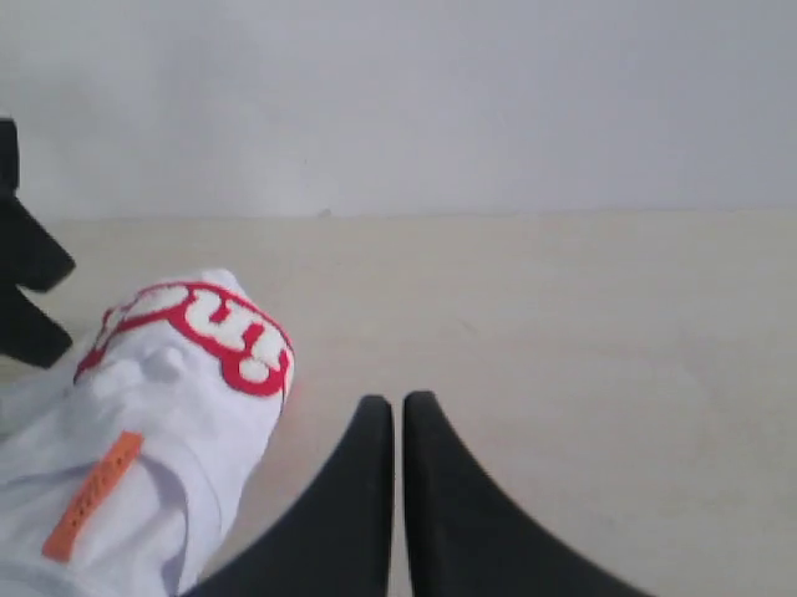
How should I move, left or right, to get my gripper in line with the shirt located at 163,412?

left

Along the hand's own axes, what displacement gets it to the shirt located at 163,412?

left by 125 mm, down by 113 mm, forward by 187 mm

